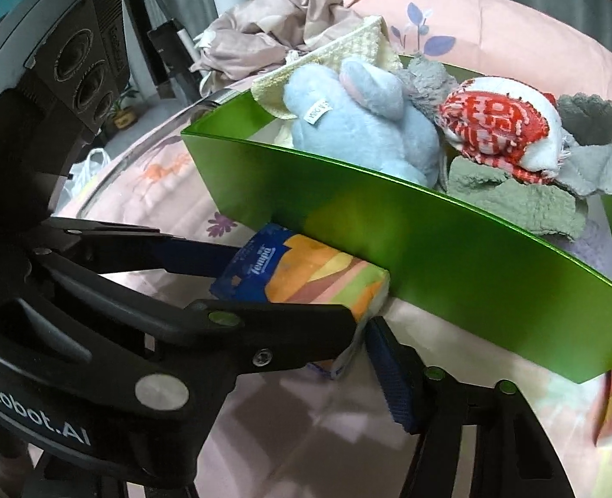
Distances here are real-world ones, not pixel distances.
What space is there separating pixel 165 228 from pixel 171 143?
137 mm

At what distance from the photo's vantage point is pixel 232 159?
0.12m

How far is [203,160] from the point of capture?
0.14 m

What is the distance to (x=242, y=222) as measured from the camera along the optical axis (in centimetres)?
17.1

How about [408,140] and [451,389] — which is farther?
[408,140]

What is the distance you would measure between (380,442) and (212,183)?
163mm

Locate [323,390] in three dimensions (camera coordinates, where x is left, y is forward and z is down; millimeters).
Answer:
(-8, 103, 60)

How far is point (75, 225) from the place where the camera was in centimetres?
9.0

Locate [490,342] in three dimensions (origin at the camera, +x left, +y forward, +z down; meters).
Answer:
(-0.091, 0.102, 0.045)

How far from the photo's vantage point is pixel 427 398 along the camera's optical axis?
6.5 centimetres

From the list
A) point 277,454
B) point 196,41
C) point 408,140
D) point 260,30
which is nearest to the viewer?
point 277,454

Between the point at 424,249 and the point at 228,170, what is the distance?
10.1 centimetres

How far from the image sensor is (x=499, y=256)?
6.9cm

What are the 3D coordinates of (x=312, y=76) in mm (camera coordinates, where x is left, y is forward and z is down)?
(-3, 108, -81)

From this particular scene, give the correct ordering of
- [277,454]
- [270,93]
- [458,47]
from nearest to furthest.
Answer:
[277,454], [270,93], [458,47]

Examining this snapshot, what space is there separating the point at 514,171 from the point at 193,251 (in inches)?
6.51

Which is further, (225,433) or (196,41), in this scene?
(196,41)

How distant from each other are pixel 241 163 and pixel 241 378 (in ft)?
0.33

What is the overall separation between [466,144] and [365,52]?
0.08m

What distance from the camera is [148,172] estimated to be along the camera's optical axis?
23.3 cm

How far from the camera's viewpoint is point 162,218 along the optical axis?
7.47 inches

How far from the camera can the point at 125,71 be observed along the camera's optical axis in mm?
77

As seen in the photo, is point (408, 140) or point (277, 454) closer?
point (277, 454)
